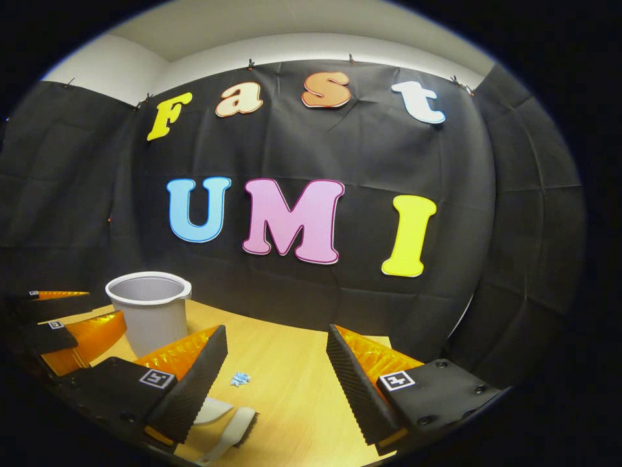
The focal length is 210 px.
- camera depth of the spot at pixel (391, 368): 77 mm.
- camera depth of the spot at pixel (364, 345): 105 mm.
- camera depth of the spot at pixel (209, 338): 102 mm.
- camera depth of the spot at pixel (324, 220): 623 mm.
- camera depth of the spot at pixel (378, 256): 615 mm.
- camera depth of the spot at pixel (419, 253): 594 mm.
